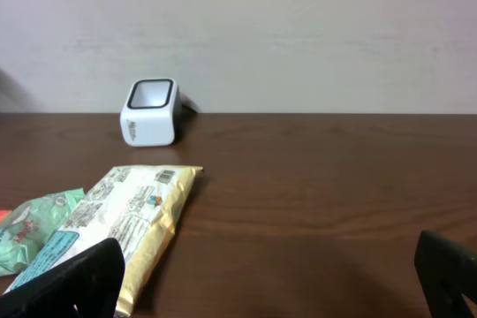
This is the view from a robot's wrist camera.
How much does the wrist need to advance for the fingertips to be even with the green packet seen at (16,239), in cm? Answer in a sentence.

The green packet seen at (16,239) lies ahead of the gripper tips, along the gripper axis, by 14.2 cm.

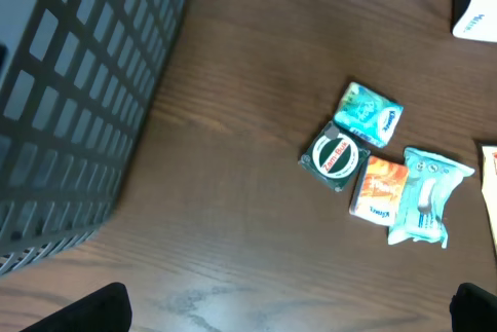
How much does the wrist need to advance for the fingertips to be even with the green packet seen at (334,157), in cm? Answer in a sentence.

The green packet seen at (334,157) lies ahead of the gripper tips, along the gripper axis, by 30.5 cm.

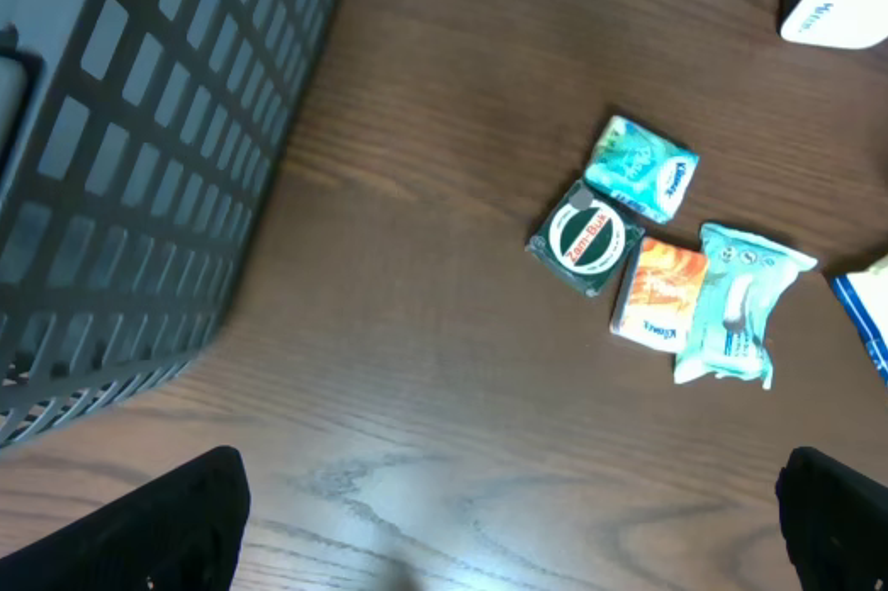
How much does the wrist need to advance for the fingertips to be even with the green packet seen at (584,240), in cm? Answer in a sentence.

The green packet seen at (584,240) lies ahead of the gripper tips, along the gripper axis, by 30.5 cm.

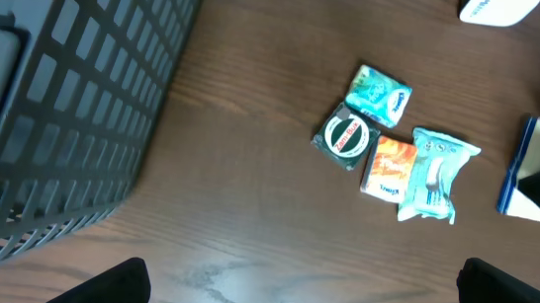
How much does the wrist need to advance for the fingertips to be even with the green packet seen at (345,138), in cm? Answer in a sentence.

The green packet seen at (345,138) lies ahead of the gripper tips, along the gripper axis, by 30.5 cm.

